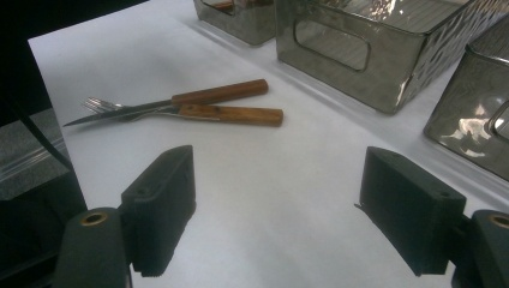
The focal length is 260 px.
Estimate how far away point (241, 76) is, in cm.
29.6
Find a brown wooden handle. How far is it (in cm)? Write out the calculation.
Location: (251, 88)
Edges: (172, 103), (266, 85)
Size in pixels = √((266 − 172)² + (103 − 85)²) = 96 px
Real size ≈ 9.6 cm
Depth = focal length × real size ÷ size in pixels = 260 × 9.6 ÷ 96 = 26.0 cm
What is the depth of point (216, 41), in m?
0.355
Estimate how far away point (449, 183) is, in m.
0.184
